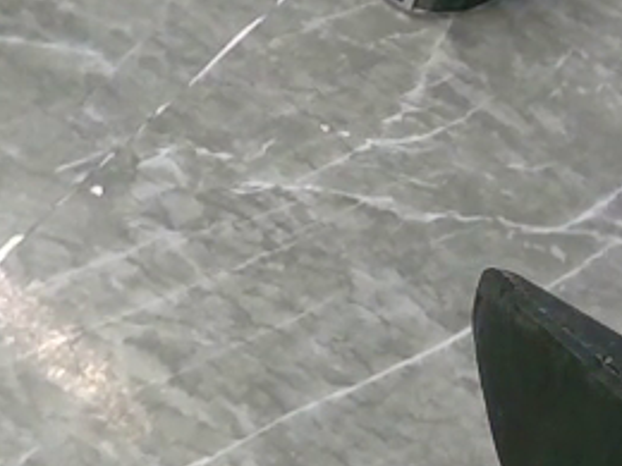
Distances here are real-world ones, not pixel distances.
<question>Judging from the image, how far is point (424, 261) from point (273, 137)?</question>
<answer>9.8 centimetres</answer>
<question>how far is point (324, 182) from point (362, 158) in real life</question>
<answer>2.5 centimetres</answer>
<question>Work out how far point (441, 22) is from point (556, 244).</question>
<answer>14.0 centimetres</answer>
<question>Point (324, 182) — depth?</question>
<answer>47.7 centimetres</answer>
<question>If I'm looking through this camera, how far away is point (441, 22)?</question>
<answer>52.7 centimetres</answer>
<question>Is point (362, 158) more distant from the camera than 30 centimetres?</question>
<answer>Yes</answer>
